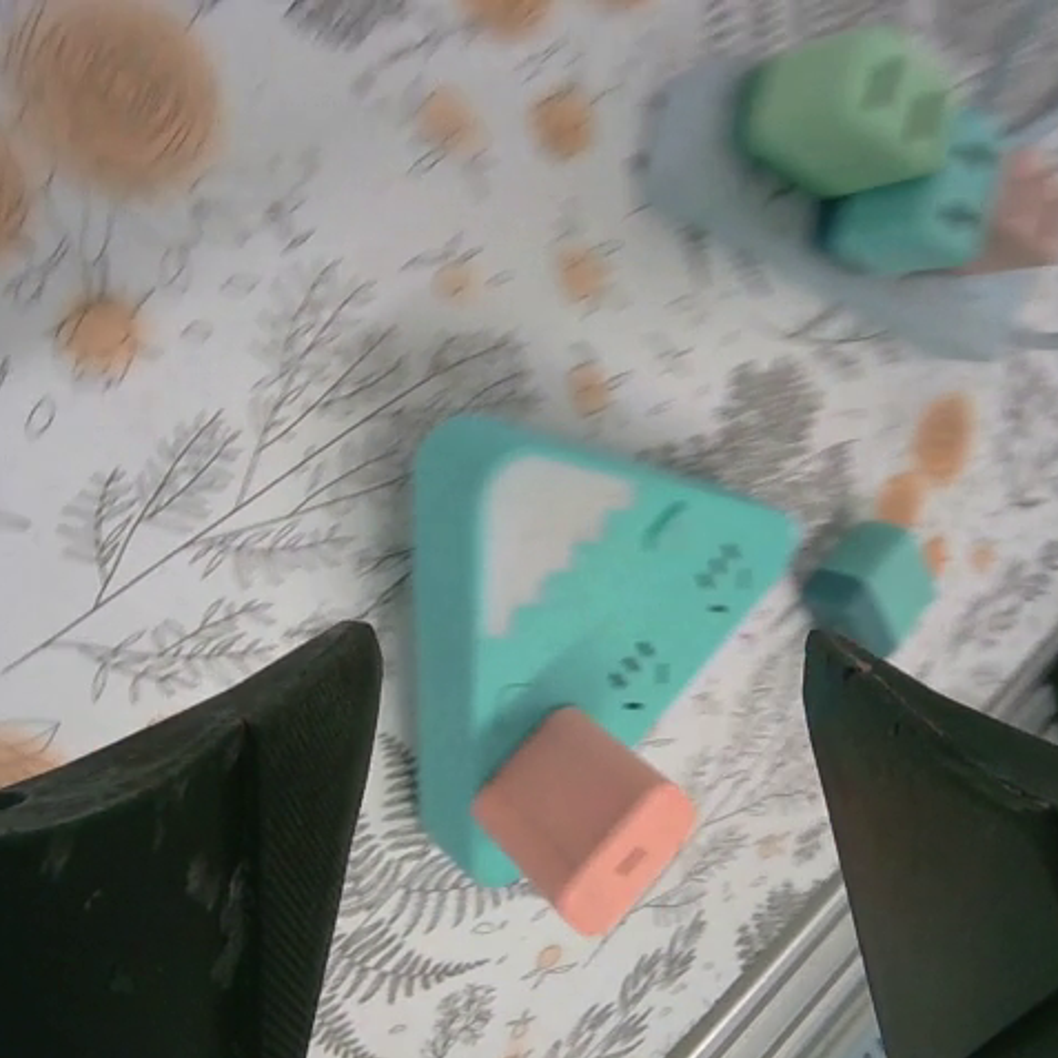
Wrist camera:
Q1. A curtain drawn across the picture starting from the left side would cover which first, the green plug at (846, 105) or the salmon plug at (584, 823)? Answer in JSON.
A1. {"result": "the salmon plug"}

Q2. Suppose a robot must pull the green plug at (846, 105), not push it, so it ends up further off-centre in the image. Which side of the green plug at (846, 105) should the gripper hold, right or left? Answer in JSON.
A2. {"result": "right"}

